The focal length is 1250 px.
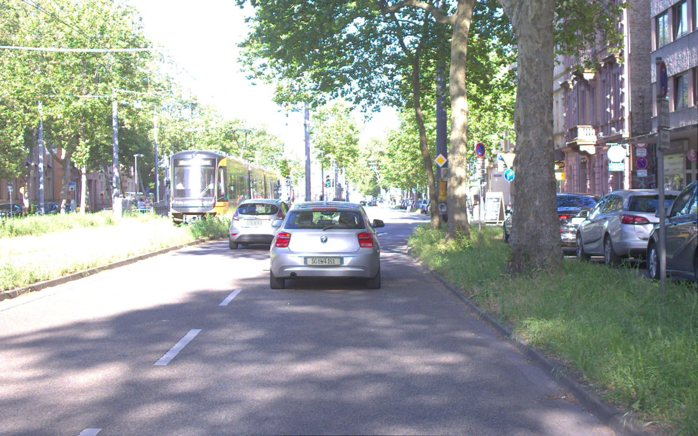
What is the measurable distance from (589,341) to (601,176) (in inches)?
2312

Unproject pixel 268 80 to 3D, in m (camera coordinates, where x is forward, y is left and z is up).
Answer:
(63.45, 3.96, 6.71)

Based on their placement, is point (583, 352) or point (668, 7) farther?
point (668, 7)

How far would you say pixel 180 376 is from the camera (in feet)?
34.9

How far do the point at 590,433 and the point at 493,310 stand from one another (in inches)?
289

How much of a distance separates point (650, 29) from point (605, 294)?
4570 centimetres

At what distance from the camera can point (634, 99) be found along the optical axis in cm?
5924

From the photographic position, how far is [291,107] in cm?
6326

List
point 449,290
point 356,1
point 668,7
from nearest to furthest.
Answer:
point 449,290
point 356,1
point 668,7

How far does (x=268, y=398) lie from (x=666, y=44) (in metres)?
46.0

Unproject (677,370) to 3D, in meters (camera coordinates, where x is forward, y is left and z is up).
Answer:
(8.90, -2.36, -1.12)

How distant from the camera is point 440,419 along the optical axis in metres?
8.69

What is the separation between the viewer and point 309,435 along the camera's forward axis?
8055 millimetres

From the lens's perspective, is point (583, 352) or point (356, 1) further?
point (356, 1)

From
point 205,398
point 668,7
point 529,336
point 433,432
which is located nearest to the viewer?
point 433,432

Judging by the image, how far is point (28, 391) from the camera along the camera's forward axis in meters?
9.76

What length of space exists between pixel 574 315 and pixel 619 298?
729 millimetres

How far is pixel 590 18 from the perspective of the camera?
3745 cm

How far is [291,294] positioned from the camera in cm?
1935

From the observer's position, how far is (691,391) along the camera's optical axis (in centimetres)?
832

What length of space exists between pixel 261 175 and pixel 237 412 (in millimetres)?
59056

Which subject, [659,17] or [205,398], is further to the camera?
[659,17]

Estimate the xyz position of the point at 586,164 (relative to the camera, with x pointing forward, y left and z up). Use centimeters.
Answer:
(7225, -1389, 282)
